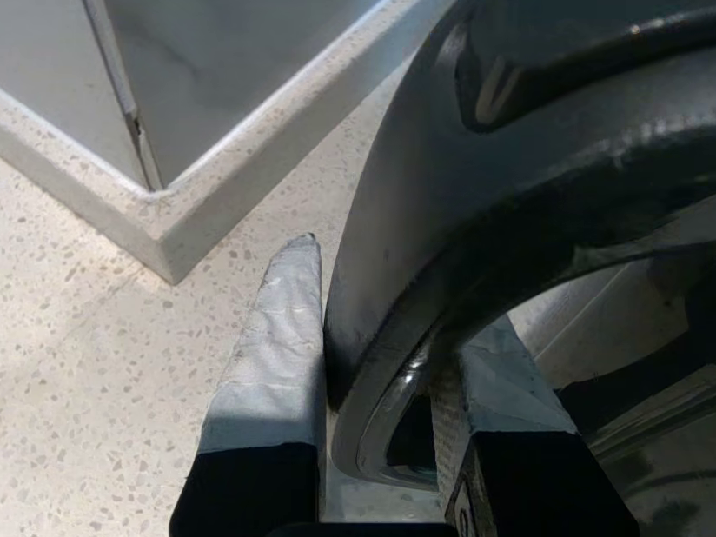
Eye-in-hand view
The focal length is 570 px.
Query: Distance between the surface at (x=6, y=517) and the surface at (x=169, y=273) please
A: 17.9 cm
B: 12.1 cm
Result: B
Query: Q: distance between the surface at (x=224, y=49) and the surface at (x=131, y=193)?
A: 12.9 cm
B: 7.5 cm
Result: B
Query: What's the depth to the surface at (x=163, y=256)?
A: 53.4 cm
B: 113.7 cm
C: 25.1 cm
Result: C
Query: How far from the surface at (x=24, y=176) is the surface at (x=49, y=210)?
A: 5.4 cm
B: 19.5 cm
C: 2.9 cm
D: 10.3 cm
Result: C
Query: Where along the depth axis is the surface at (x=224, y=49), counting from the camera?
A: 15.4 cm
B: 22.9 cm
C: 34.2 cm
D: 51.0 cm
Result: B
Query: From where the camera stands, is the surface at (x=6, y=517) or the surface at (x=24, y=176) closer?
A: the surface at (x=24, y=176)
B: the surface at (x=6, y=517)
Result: B
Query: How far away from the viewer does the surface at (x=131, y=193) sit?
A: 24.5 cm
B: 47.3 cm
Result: A
